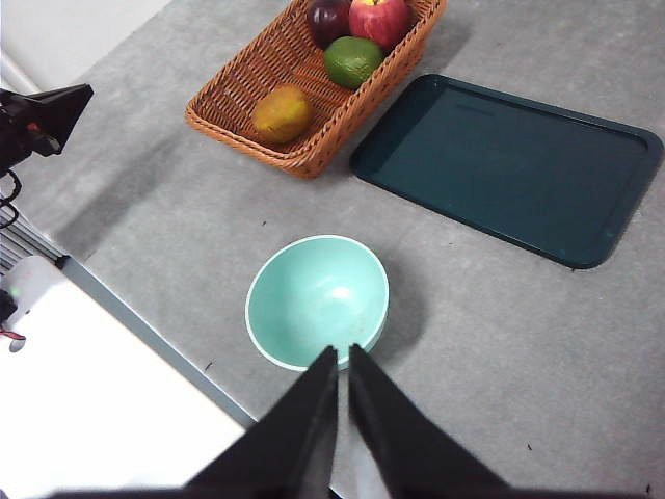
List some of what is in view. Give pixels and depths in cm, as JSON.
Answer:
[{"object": "plate", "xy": [509, 165], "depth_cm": 46.0}, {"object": "bowl", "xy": [317, 300], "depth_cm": 42.5}, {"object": "white board", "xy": [92, 395], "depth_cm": 44.0}, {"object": "golden fruit", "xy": [281, 112], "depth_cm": 50.9}]

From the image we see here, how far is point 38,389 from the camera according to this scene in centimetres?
45.7

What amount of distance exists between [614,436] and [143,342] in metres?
0.407

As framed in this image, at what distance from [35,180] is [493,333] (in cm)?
61.2

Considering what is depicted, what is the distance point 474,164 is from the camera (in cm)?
47.0

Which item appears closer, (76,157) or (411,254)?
(411,254)

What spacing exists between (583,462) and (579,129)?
30.6cm

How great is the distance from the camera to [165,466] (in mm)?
389

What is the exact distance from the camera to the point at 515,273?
1.328ft

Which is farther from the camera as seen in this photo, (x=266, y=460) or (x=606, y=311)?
(x=606, y=311)

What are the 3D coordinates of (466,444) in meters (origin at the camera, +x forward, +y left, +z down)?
(0.345, -0.092, 0.144)

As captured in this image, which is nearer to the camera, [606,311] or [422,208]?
[606,311]

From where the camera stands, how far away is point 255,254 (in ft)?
1.581

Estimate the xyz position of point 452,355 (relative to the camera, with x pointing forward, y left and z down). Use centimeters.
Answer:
(38.1, -9.1, 8.7)

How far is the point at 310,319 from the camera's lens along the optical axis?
0.420 meters

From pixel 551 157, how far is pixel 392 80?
195 mm

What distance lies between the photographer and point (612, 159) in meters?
0.436

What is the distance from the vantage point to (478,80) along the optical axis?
0.535 m
